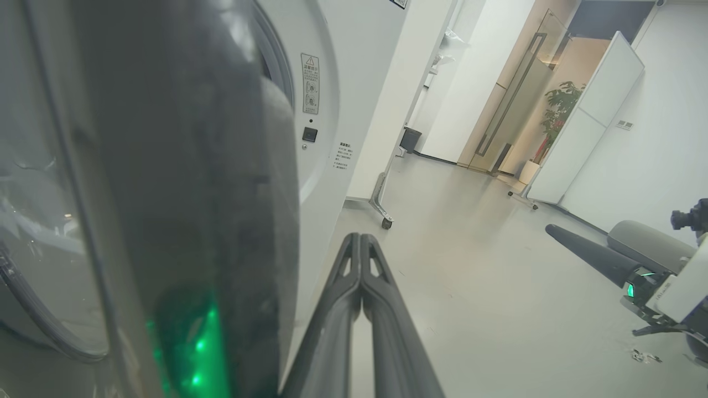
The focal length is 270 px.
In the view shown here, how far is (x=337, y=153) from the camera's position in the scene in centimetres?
40.0

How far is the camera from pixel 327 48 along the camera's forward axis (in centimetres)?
33.2

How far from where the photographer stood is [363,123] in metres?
0.383

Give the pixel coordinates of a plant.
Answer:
[558,110]

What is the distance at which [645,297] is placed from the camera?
0.740ft

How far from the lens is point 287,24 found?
313 mm
